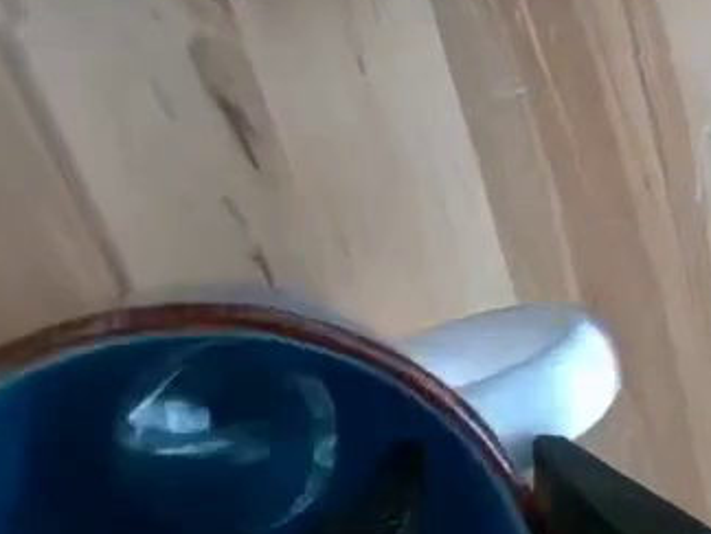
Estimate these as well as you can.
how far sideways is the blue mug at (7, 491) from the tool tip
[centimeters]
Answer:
left by 7.2 centimeters
